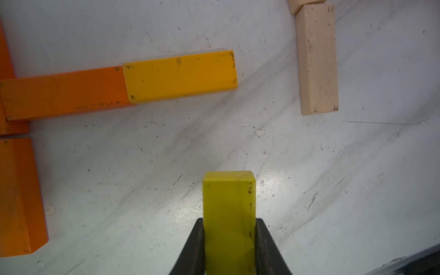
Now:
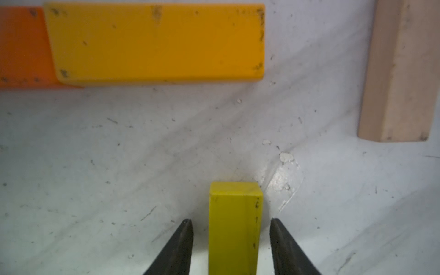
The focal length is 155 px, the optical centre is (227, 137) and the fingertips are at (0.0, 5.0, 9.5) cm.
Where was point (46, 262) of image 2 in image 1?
[113, 221]
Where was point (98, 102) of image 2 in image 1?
[145, 112]
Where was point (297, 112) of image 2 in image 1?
[262, 104]
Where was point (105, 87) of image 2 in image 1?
[148, 103]
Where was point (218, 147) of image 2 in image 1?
[217, 131]
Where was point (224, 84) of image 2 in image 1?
[216, 93]
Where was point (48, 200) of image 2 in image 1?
[115, 177]
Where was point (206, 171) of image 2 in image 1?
[211, 147]
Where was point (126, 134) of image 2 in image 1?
[161, 130]
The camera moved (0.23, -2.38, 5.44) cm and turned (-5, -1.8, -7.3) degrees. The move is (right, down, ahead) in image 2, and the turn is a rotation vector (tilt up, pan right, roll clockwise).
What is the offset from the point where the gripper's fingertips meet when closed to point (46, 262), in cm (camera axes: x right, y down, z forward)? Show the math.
Same point in image 1: (113, 221)
Lens distortion: small
Without the rotation = (113, 221) rotated by (5, 1.8, 7.3) degrees = (116, 189)
Parallax in y = 189 - 262 = -73 px
Pixels from centre = 189 - 137 = 52 px
Depth = (focal length × move down - pixels from centre × move ahead) / parallax = (155 × (-2.38) - 52 × 5.44) / (-73) = (-368.9 - 282.88) / (-73) = -651.78 / (-73) = 8.9 cm
Right of the camera ≈ -10.5 cm
Down from the camera ≈ 6.7 cm
Offset = (right, down, depth) - fingertips = (-10.5, 6.7, 8.9) - (0.0, 5.0, 9.5) = (-10.5, 1.7, -0.6) cm
Would the fingertips close on that exact spot? no
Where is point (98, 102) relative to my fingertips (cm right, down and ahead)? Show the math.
Same point in image 1: (145, 112)
Lens distortion: small
Without the rotation = (145, 112) rotated by (5, 1.8, 7.3) degrees = (154, 88)
Parallax in x = 154 - 98 = 56 px
Pixels from centre = 154 - 227 = -73 px
Depth = (focal length × move right - pixels from centre × move ahead) / parallax = (155 × 0.23 - (-73) × 5.44) / 56 = (35.65 - (-397.12)) / 56 = 432.77 / 56 = 7.7 cm
Right of the camera = (x - centre x) × depth / focal length = (98 - 227) × 7.7 / 155 = -6.4 cm
Down from the camera = (y - centre y) × depth / focal length = (102 - 137) × 7.7 / 155 = -1.7 cm
Offset = (right, down, depth) - fingertips = (-6.4, -1.7, 7.7) - (0.0, 5.0, 9.5) = (-6.4, -6.7, -1.8) cm
Would the fingertips close on that exact spot? no
